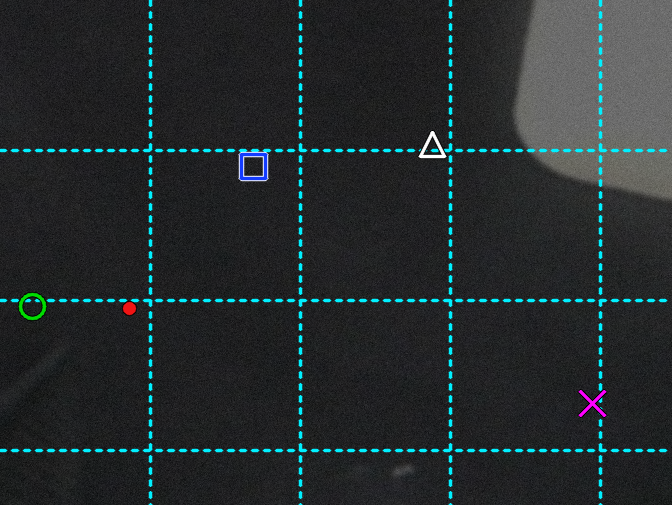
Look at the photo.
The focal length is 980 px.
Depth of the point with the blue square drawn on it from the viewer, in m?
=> Approximately 0.396 m.
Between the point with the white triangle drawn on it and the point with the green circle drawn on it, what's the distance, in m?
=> Best guess: 0.167 m.
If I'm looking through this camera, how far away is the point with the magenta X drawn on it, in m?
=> The depth is 0.355 m.
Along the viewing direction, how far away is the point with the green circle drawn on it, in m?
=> Roughly 0.364 m.
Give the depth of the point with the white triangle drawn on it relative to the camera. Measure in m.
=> The camera is 0.406 m from the point with the white triangle drawn on it.
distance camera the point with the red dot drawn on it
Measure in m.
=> 0.366 m or so.
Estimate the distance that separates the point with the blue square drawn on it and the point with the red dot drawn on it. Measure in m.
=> ~0.075 m
